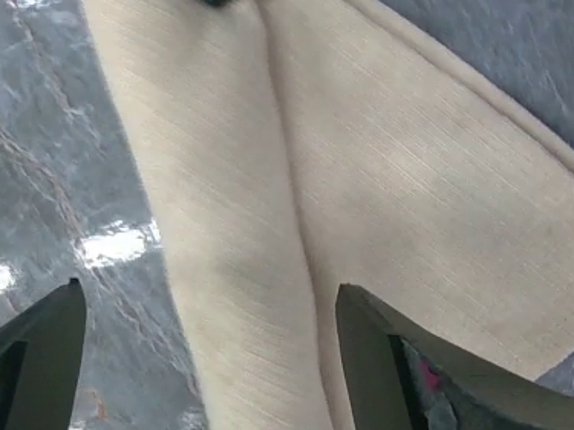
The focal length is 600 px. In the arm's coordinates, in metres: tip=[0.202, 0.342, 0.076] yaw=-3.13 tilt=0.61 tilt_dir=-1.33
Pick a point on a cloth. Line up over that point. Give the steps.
Cloth: at (320, 149)
Where the gripper would land: (228, 254)
Offset right in the image ~ 0.026 m
Offset up in the image ~ 0.028 m
Image right, in the arm's axes = (cos(yaw), sin(yaw)) = (cos(-3.13), sin(-3.13)) = (-1.000, -0.012)
Image up, in the arm's axes = (-sin(yaw), cos(yaw)) = (0.012, -1.000)
Move = offset right * image right + offset up * image up = 0.026 * (-1.000, -0.012) + 0.028 * (0.012, -1.000) = (-0.026, -0.028) m
Target = tip + move = (0.202, 0.342) + (-0.026, -0.028) = (0.176, 0.314) m
Length of the move = sqrt((-0.026)**2 + (-0.028)**2) = 0.038 m
Already lined up (within 0.02 m)? 0.038 >= 0.02, so no
